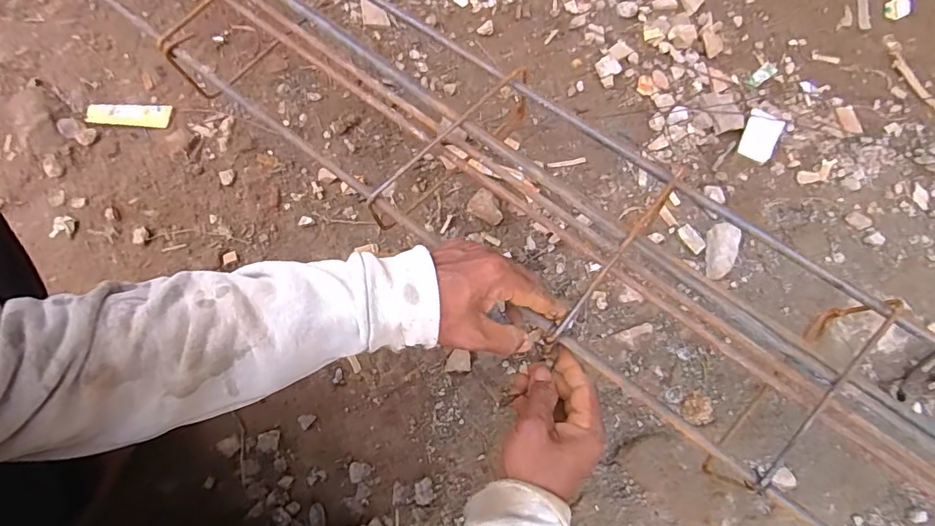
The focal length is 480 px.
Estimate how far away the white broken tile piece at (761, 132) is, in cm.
64.5
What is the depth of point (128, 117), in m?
0.646
